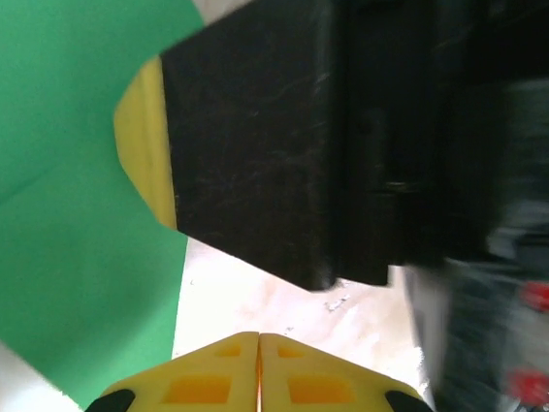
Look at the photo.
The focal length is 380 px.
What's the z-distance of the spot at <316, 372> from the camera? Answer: Close to 7.0 centimeters.
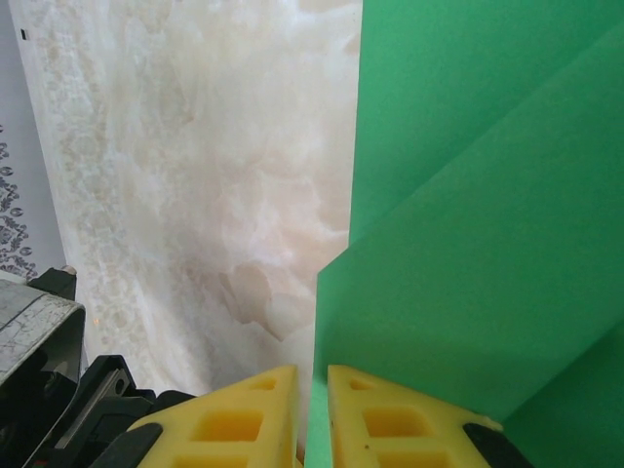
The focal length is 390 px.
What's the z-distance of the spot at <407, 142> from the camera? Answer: Close to 7.7 centimeters.
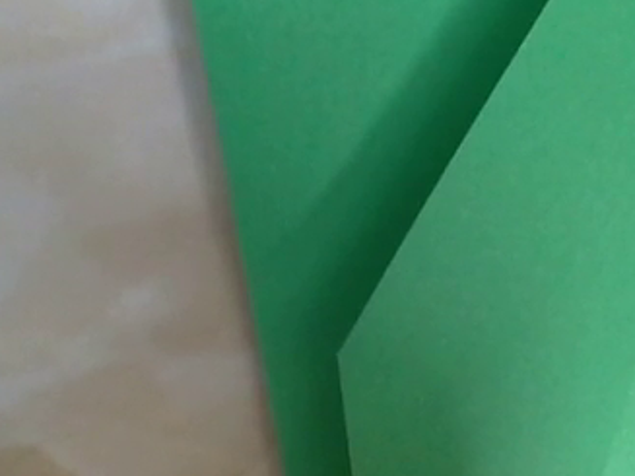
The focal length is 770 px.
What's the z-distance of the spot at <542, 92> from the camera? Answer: Close to 8.8 centimeters.
